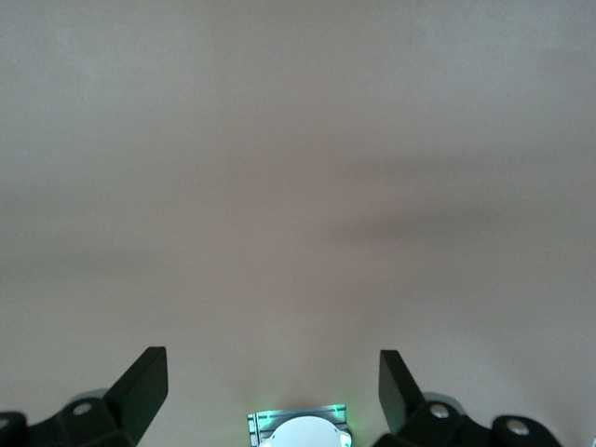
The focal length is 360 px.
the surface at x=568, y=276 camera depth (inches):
25.8
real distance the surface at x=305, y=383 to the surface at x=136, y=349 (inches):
12.5
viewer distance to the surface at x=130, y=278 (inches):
23.1
